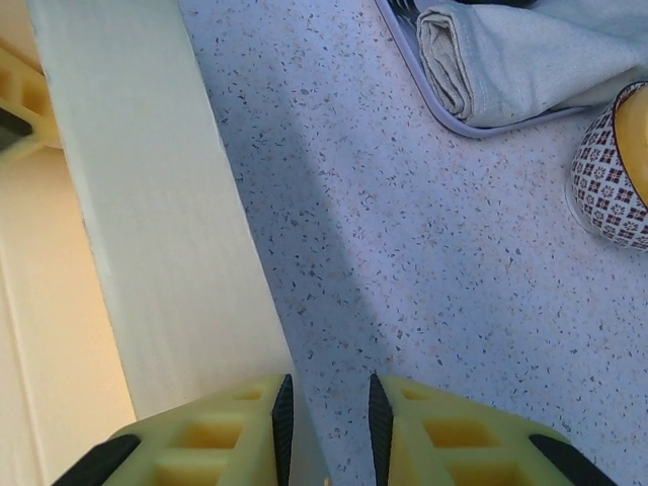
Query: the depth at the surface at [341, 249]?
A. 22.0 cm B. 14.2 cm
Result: A.
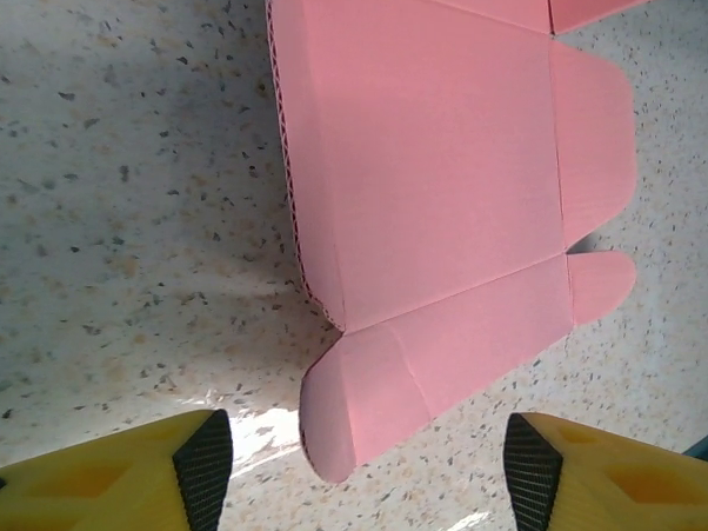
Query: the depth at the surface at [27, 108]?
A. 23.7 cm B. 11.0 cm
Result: B.
